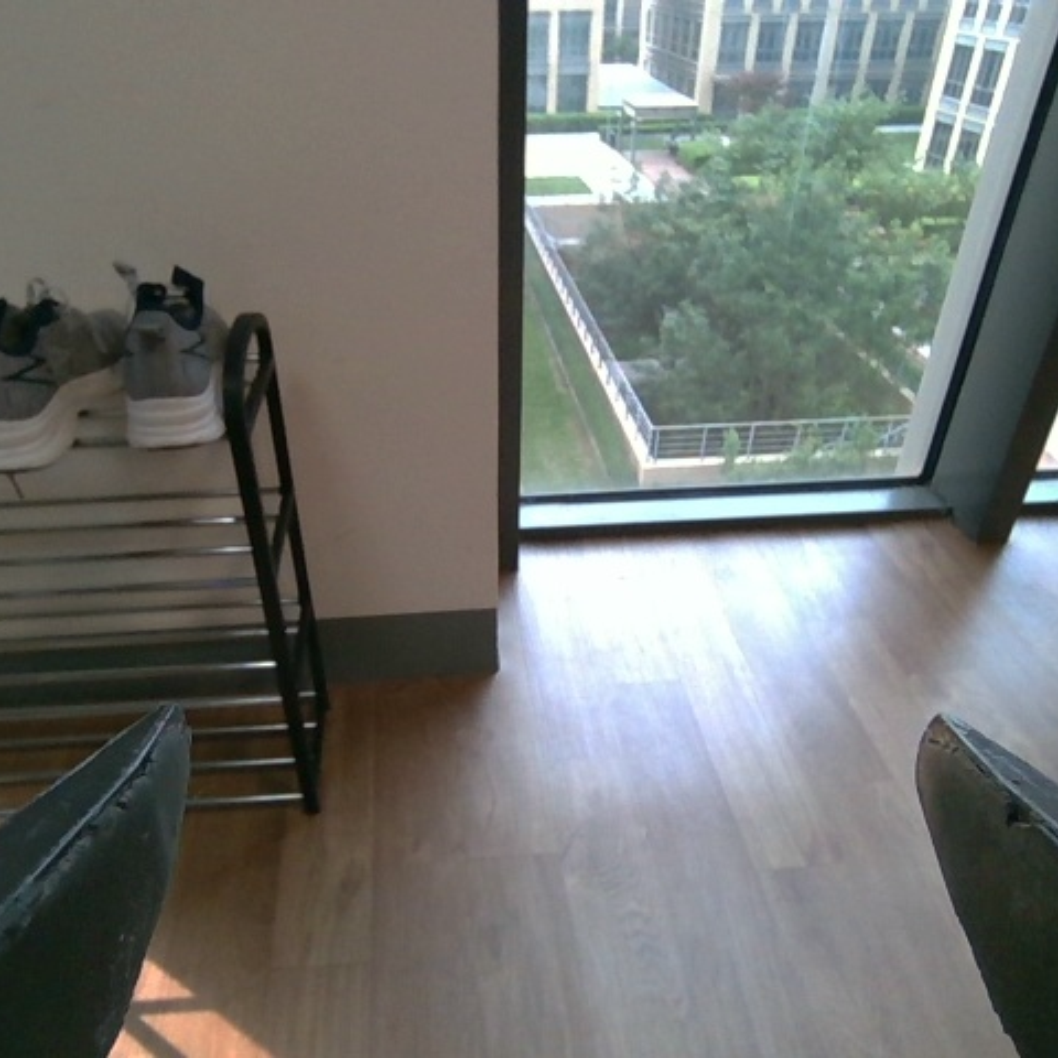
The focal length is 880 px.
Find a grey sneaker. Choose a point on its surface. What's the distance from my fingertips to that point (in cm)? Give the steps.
Where the fingertips would meet: at (552, 736), depth ≈ 10.0 cm
Grey sneaker: at (38, 362), depth ≈ 71.1 cm
Ahead = object depth - fingertip depth = 71.1 - 10.0 = 61.1 cm
Right of the fingertips ≈ -37.1 cm
Down from the fingertips ≈ -16.7 cm
Total distance = √(ahead² + right² + down²) = √(61.1² + (-37.1)² + (-16.7)²) = 73.4 cm
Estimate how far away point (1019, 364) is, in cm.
129.1
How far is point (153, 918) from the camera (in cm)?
9.1
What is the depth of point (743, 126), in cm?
114.6
